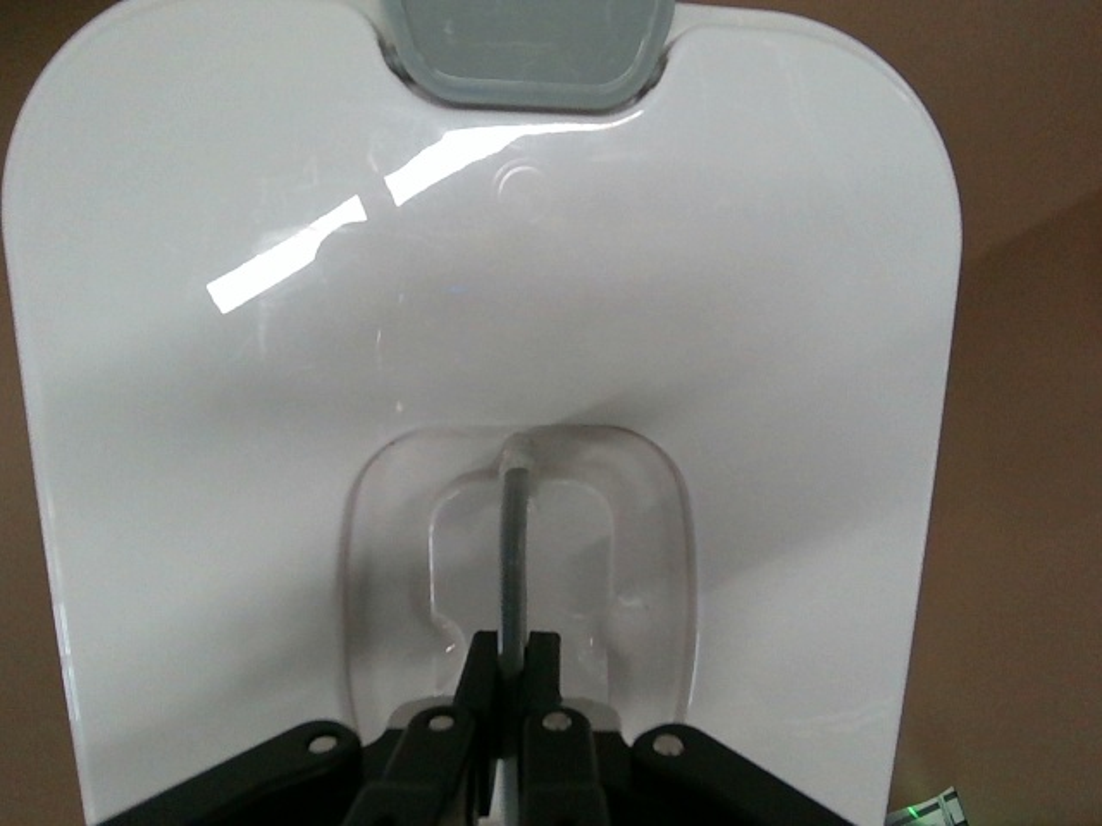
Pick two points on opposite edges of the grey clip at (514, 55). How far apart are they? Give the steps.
Real size ≈ 5.9 cm
Opposite edges: (396, 55), (660, 55)
Apparent size = 660 − 396 = 264 px
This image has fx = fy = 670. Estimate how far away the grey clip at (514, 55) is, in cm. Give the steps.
Distance from the camera = focal length × real size / apparent size = 670 × 5.9 / 264 = 15.0 cm
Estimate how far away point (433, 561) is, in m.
0.182
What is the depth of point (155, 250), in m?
0.150
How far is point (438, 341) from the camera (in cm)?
16.5
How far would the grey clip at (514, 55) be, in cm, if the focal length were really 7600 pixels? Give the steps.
Distance from the camera = focal length × real size / apparent size = 7600 × 5.9 / 264 = 169.8 cm
